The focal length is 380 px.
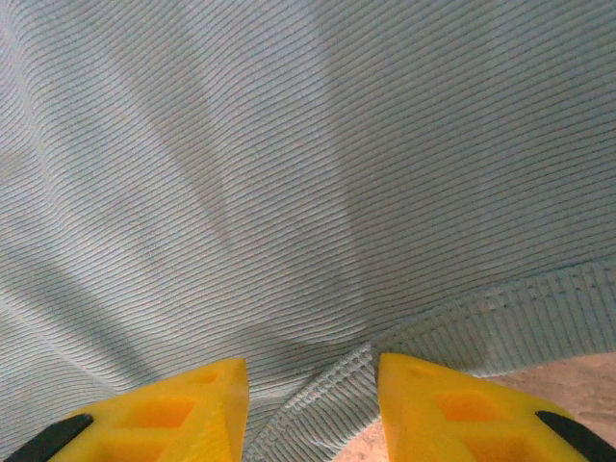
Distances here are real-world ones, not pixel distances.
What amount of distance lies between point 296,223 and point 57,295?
0.089m

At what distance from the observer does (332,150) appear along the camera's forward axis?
8.8 centimetres

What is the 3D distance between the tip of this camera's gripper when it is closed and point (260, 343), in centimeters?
1.8

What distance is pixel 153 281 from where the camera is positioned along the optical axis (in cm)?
10.9

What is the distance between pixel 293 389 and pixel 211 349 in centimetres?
2.6

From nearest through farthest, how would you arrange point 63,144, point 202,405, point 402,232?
point 202,405 < point 402,232 < point 63,144

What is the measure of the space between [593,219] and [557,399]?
44mm

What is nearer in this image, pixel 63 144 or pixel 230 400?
pixel 230 400

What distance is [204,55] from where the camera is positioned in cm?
9.1

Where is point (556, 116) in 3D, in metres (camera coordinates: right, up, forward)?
(0.051, 0.024, 0.077)

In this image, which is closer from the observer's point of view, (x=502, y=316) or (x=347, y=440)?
(x=502, y=316)

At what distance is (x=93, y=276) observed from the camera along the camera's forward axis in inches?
4.56

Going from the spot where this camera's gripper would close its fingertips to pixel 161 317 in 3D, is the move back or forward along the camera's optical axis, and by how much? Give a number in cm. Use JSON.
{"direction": "forward", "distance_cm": 1.7}

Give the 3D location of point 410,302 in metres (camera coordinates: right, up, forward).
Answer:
(0.024, -0.017, 0.091)

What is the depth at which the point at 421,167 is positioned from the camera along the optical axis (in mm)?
85

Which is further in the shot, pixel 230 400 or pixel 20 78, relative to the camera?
pixel 20 78

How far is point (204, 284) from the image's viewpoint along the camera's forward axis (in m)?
0.104

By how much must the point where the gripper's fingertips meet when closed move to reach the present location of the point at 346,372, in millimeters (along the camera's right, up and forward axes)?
(8, -1, 3)

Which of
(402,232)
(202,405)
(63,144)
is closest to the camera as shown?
(202,405)

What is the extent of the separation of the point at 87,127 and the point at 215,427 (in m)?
0.089

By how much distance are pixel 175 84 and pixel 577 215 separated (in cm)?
9.9

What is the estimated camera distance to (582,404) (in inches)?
3.46

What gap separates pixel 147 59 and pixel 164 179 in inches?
1.22

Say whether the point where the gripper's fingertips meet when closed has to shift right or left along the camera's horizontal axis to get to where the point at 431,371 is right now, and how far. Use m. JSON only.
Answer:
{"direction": "right", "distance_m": 0.025}

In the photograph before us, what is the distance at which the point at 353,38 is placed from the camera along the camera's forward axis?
0.268ft

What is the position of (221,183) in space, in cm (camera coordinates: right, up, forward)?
(-2.3, 1.2, 9.7)

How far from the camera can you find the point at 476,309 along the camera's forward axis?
0.085 m
